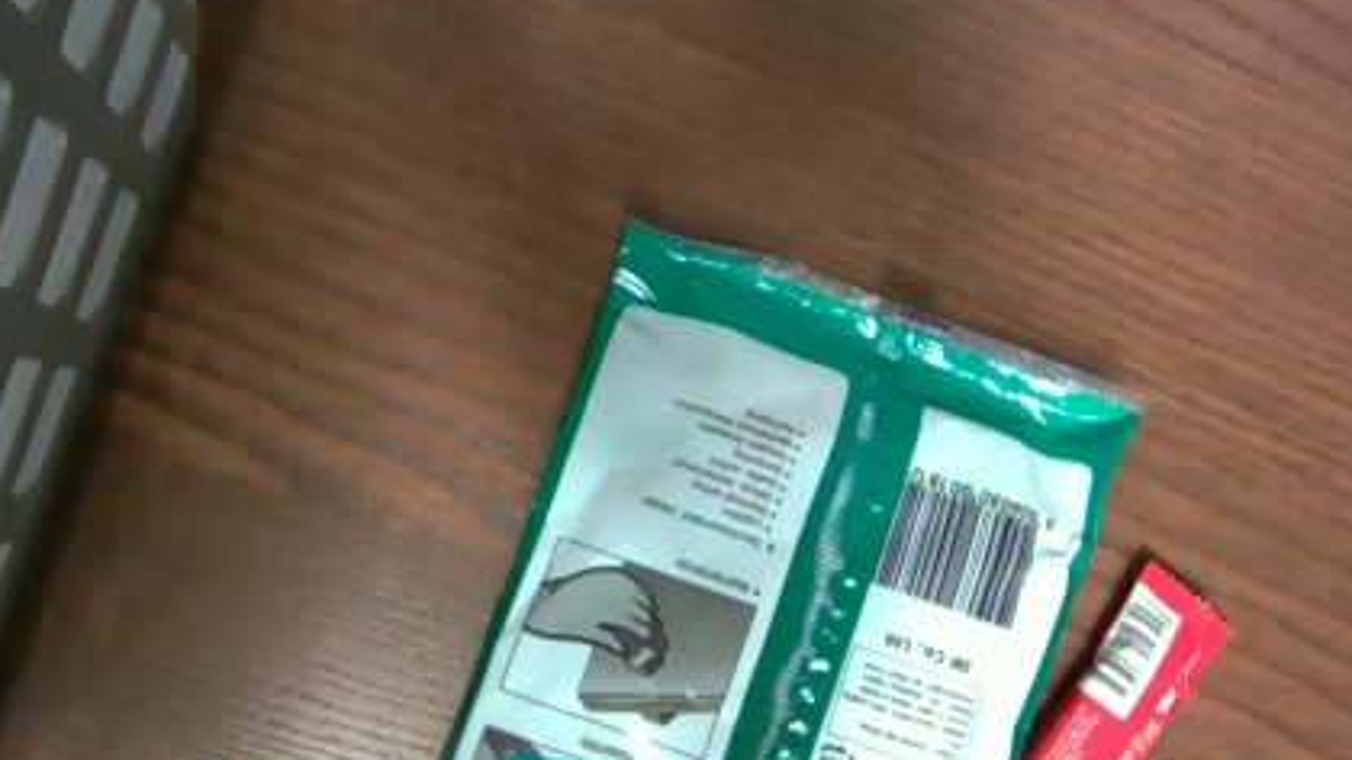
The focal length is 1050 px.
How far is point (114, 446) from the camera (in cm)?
25.1
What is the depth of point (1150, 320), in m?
0.288
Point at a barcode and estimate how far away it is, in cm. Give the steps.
Location: (964, 536)
Endpoints: (892, 525), (1030, 571)
Apparent size = sqrt((1030 - 892)^2 + (571 - 525)^2) = 145 px
Real size: about 3.7 cm
Depth = focal length * real size / apparent size = 1050 * 3.7 / 145 = 26.8 cm
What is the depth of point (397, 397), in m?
0.260
